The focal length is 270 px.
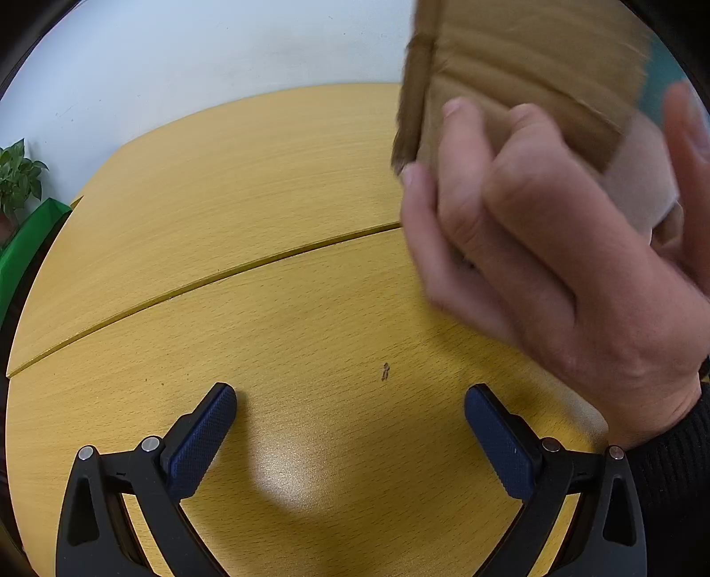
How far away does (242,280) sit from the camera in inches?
6.64

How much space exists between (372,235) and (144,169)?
1.421ft

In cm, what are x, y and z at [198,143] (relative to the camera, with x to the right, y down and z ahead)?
(-26.7, -28.4, 36.0)

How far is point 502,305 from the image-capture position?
0.08 m

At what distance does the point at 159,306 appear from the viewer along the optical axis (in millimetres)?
156

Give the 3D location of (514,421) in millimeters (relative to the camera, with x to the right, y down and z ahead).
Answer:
(55, 39, 75)

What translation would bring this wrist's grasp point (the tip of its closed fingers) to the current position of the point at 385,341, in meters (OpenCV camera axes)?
(0.019, -0.016, 0.014)

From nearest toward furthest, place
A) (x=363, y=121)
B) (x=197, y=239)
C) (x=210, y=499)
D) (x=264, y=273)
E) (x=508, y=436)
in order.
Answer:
(x=508, y=436) < (x=210, y=499) < (x=264, y=273) < (x=197, y=239) < (x=363, y=121)

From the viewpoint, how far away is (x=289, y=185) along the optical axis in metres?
0.24

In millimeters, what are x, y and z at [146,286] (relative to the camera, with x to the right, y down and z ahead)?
(-159, -15, 168)

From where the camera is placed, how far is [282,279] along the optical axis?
169 millimetres

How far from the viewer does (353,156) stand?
0.28 meters

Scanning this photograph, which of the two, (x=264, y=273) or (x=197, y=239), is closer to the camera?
(x=264, y=273)

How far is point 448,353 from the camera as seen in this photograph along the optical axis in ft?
0.46

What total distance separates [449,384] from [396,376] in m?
0.03

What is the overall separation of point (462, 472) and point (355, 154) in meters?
0.31

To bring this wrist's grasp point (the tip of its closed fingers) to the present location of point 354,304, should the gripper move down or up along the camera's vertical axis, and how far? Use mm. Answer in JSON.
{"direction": "up", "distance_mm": 36}

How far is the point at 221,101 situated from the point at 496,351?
3.003ft

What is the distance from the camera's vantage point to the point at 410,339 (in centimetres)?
14.5

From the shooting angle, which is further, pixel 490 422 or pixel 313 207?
pixel 313 207

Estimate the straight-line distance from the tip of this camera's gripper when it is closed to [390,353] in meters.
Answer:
0.03

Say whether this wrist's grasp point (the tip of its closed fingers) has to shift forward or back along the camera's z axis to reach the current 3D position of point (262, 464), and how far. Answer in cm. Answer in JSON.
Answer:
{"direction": "back", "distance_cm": 2.5}

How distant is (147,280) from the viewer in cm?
17.1

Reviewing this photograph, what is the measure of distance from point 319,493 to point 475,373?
0.10 meters

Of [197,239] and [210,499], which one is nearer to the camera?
[210,499]

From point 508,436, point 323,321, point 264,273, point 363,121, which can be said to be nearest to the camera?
point 508,436

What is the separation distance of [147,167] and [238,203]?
0.30m
